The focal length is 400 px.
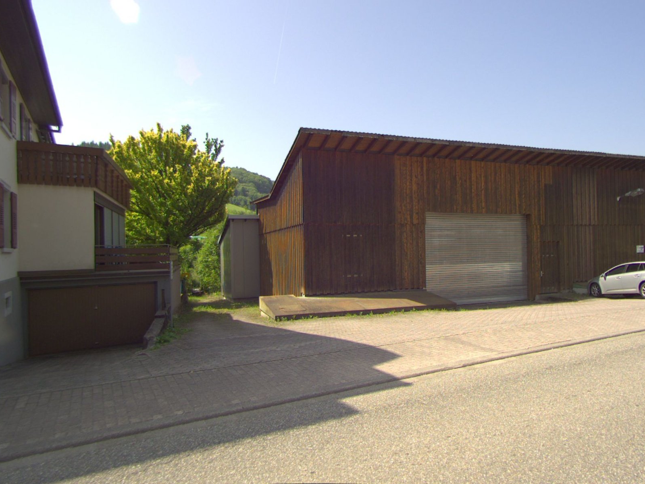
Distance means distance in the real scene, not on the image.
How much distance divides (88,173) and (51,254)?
270 centimetres

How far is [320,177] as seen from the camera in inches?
656

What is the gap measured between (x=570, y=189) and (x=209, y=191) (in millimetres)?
19770

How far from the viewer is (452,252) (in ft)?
63.0

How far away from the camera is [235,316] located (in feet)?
48.8

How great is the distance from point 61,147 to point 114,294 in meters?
4.75

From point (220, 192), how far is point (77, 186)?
40.3 ft

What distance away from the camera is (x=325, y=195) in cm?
1665

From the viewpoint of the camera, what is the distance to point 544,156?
20518mm

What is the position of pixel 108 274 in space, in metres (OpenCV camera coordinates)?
(-7.11, 1.03, 13.15)

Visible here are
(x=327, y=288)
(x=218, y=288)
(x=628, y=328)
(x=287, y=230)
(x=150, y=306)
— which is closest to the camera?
(x=628, y=328)

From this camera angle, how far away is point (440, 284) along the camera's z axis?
18.9 metres

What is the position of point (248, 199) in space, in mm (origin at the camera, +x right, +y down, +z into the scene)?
(-4956, -2738, 26688)

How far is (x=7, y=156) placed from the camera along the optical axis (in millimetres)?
11170

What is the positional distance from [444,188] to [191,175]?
13.4 m

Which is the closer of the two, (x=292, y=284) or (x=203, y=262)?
(x=292, y=284)

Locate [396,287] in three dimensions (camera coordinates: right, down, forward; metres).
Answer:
(3.26, 1.94, 17.62)

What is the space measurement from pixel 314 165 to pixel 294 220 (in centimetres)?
233

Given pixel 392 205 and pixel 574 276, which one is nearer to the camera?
pixel 392 205

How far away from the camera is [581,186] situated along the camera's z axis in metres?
21.7

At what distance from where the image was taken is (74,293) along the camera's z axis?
12.8 metres

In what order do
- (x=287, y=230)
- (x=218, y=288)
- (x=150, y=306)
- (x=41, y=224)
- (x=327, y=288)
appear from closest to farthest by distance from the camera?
1. (x=41, y=224)
2. (x=150, y=306)
3. (x=327, y=288)
4. (x=287, y=230)
5. (x=218, y=288)

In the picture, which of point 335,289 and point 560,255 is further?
point 560,255
